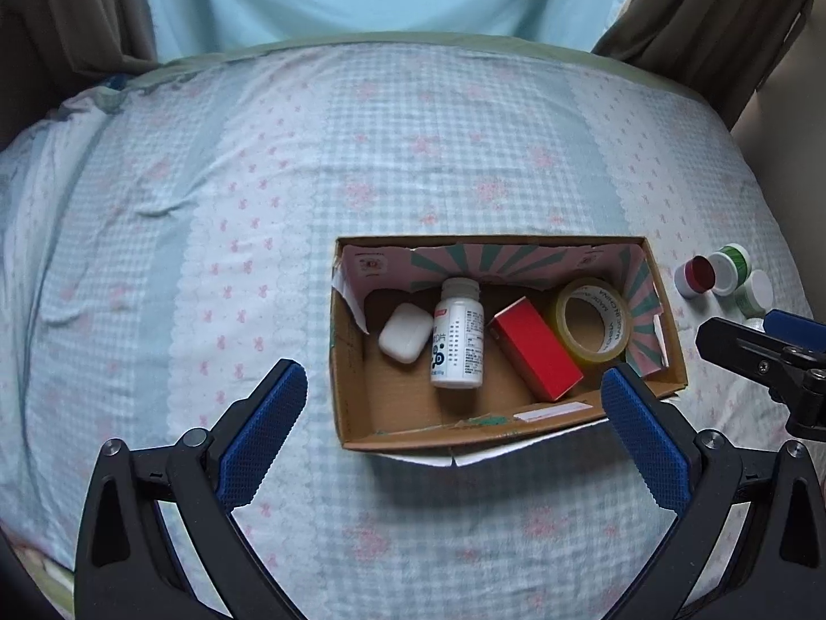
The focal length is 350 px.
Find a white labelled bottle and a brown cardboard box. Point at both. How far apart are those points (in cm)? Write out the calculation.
White labelled bottle: pixel (456, 359), depth ≈ 29.9 cm
Brown cardboard box: pixel (387, 403), depth ≈ 31.2 cm
Difference in the image plane ≈ 8.2 cm
Depth difference = 31.2 - 29.9 = 1.3 cm
Distance = √(difference in the image plane² + depth difference²) = √(8.2² + 1.3²) = 8.3 cm
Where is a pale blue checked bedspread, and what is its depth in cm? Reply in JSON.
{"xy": [171, 220], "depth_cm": 35.4}
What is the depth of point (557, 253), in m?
0.32
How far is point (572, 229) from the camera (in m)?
0.43
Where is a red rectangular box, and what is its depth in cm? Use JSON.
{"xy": [529, 343], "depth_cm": 32.2}
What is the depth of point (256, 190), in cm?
39.0
